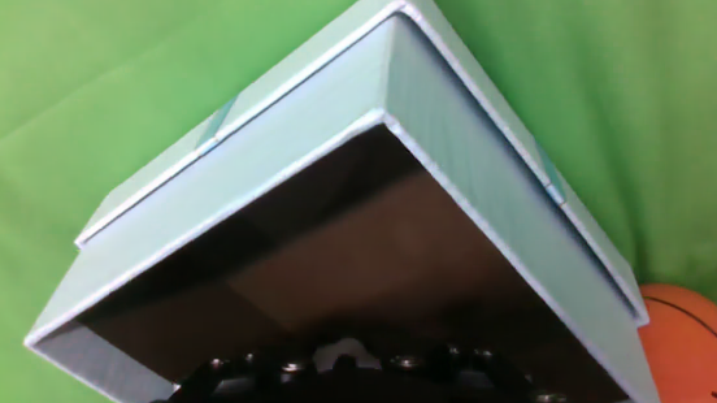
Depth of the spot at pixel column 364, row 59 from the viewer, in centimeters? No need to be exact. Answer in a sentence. Along the camera's viewing axis, the spot at pixel column 364, row 59 is 14cm out.
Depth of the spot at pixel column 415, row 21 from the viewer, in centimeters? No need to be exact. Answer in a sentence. The depth of the spot at pixel column 415, row 21 is 15cm.
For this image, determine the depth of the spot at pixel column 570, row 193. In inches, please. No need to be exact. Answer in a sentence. The z-distance from the camera to the spot at pixel column 570, row 193 is 7in.
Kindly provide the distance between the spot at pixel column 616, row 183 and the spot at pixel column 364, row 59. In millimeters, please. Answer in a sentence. A straight line from the spot at pixel column 616, row 183 to the spot at pixel column 364, row 59 would be 128mm long.
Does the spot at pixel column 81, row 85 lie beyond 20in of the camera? no
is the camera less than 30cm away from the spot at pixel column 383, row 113 yes
